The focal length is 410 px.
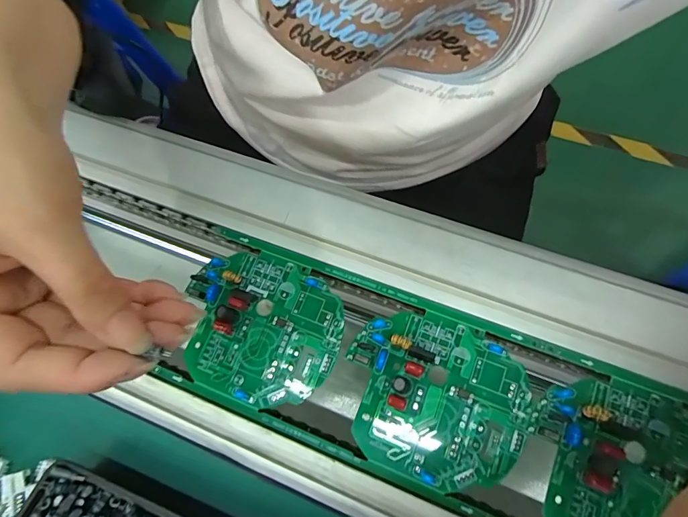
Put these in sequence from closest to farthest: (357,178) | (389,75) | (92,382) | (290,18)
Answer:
(92,382), (290,18), (389,75), (357,178)

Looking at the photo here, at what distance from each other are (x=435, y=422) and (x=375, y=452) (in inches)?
1.37

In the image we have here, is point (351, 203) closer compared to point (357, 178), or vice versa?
point (351, 203)

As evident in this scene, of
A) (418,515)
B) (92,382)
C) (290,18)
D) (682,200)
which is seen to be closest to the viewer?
(92,382)

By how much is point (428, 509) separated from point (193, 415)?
5.15 inches

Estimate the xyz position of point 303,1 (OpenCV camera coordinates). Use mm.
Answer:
(-22, -141, 227)

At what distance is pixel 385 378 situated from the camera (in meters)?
0.226

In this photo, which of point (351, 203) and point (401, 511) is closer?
point (401, 511)

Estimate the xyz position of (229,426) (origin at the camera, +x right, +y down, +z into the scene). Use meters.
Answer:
(-0.061, 0.089, 0.221)

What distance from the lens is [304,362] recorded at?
233 millimetres

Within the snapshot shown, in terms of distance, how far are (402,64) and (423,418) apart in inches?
8.12

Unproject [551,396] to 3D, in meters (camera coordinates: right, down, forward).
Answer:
(0.107, 0.071, 0.213)

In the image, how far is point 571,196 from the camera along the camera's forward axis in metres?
1.075

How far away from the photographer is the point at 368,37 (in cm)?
21.2

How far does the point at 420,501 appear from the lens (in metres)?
0.205

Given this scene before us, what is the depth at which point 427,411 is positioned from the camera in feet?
0.719

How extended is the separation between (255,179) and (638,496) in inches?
10.21

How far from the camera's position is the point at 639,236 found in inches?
38.66

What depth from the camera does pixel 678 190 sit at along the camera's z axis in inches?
38.60

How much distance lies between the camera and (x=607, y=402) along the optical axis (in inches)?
8.24

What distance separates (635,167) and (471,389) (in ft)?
3.544

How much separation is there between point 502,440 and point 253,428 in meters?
0.129

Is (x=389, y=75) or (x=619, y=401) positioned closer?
(x=619, y=401)
